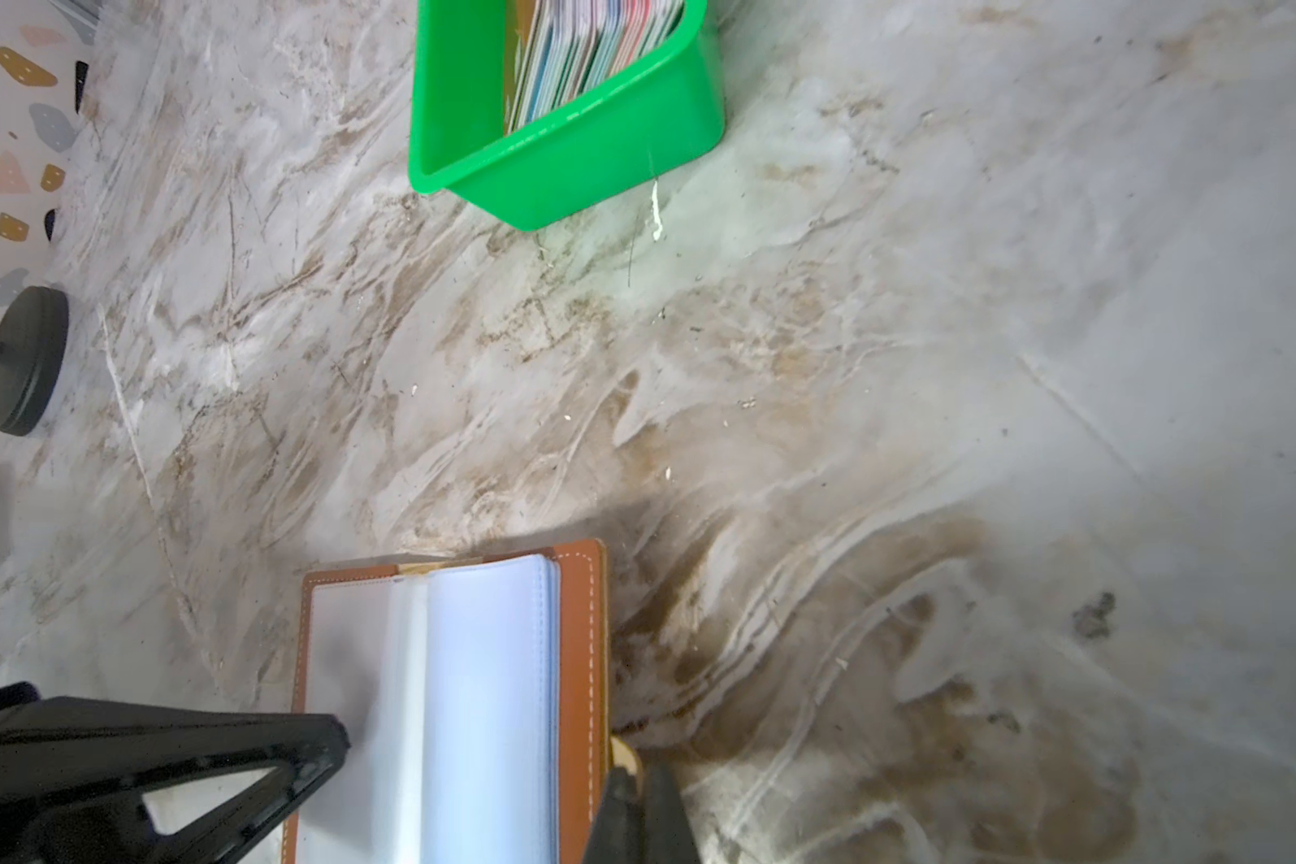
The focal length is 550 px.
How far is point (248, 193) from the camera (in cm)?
30.7
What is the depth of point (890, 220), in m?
0.133
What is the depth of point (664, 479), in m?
0.153
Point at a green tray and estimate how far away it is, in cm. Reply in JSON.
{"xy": [644, 123], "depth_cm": 14.5}
